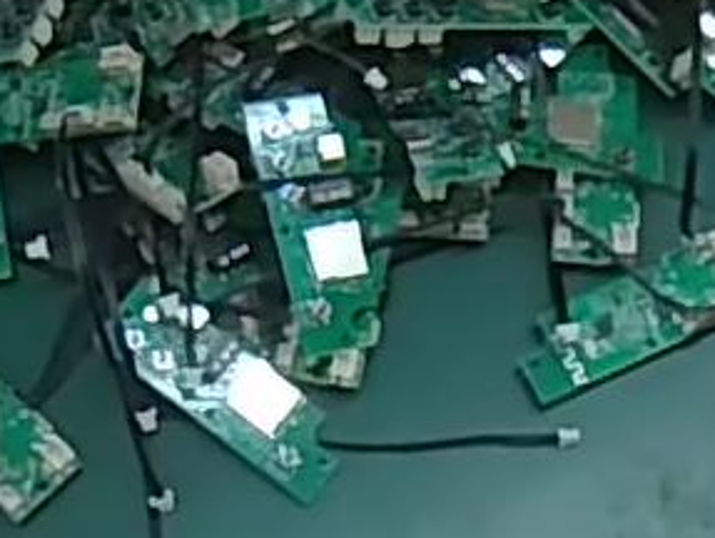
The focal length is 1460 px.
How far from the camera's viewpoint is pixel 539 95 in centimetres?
41.6

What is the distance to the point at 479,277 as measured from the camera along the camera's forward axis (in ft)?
1.320

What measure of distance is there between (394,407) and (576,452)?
0.049 meters

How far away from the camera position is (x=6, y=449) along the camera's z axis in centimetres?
37.5

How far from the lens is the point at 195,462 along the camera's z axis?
14.90 inches

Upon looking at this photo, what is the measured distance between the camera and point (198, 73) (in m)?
0.406

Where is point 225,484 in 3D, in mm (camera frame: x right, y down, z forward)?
(-34, 55, 377)

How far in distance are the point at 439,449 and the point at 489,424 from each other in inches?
0.59

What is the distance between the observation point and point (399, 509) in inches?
14.83

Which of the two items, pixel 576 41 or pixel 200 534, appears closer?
pixel 200 534

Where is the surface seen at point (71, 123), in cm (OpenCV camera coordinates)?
(-7.5, -3.8, 38.1)

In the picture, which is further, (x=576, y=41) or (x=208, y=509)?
(x=576, y=41)

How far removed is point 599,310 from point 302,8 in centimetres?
12.1

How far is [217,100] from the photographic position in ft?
1.322

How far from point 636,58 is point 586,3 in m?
0.021

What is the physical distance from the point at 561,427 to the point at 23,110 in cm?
16.9

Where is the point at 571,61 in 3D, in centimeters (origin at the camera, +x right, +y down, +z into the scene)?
(6.2, -6.0, 42.6)

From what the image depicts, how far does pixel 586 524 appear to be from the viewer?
377mm

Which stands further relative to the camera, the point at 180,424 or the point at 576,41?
the point at 576,41

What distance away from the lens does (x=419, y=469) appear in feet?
1.248

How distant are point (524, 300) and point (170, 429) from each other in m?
0.102
